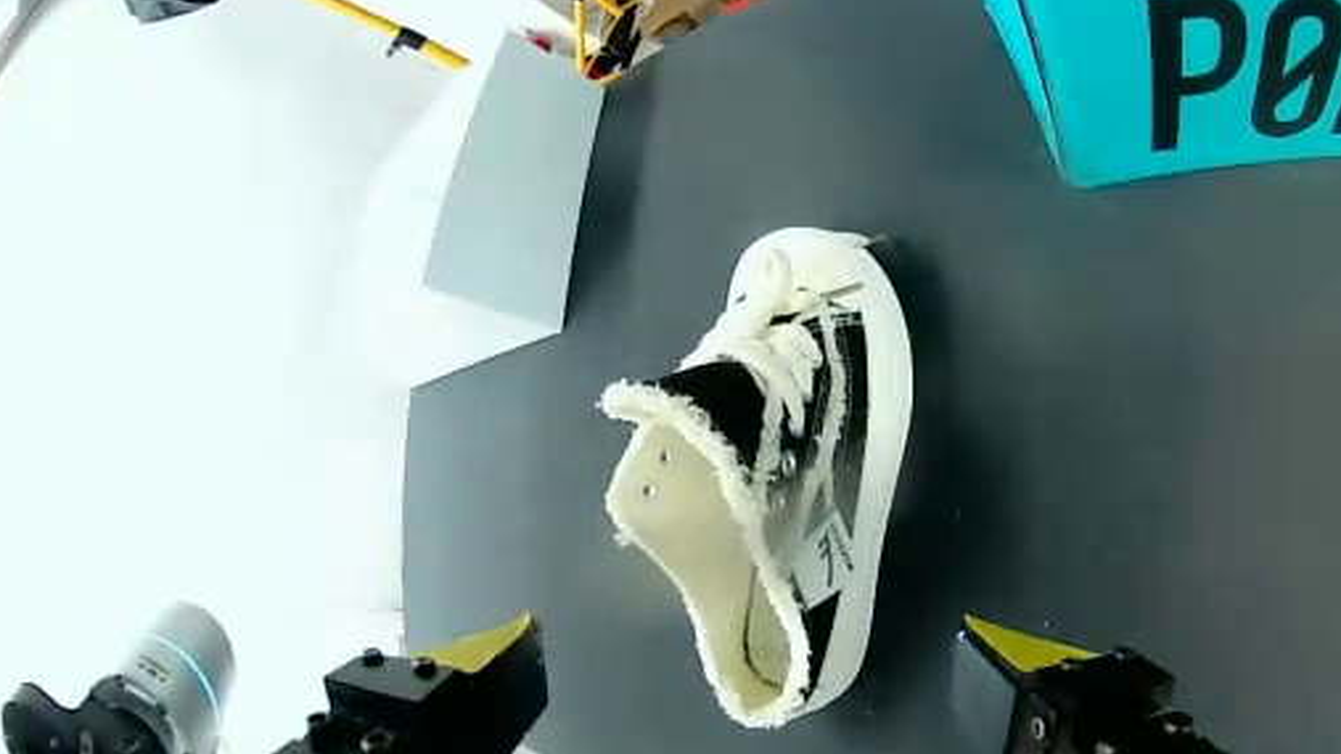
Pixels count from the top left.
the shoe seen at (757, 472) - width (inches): 5
